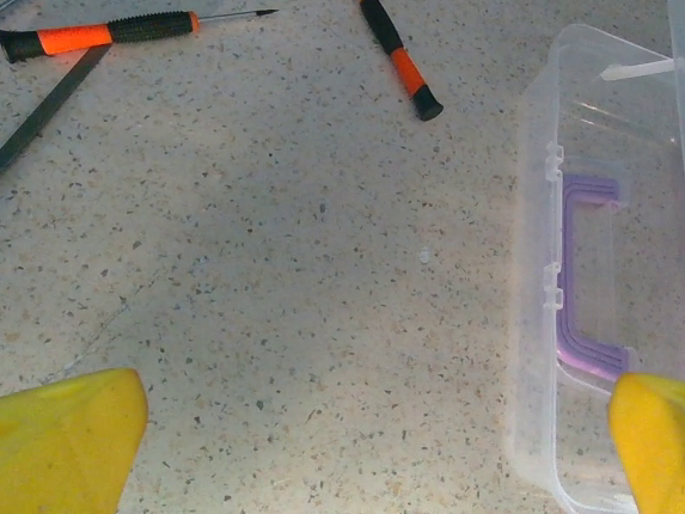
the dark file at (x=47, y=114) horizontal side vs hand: left
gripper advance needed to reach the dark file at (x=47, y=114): 15.8 centimeters
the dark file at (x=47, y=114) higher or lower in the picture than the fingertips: higher
